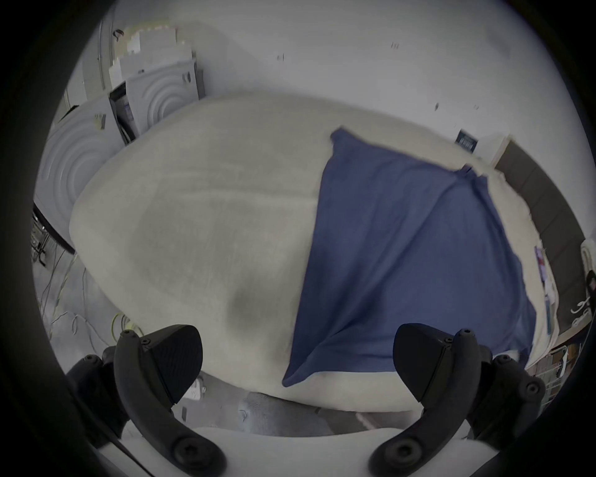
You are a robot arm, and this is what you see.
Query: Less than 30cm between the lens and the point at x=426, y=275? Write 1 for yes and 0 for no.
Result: 1
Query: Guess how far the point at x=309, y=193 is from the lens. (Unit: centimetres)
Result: ~27.9cm
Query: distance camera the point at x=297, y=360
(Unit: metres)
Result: ~0.151m
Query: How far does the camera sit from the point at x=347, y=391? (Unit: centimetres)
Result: ~13.3cm
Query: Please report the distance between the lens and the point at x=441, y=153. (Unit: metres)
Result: ~0.501m
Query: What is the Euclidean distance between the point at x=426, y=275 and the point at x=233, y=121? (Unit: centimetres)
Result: ~65.1cm
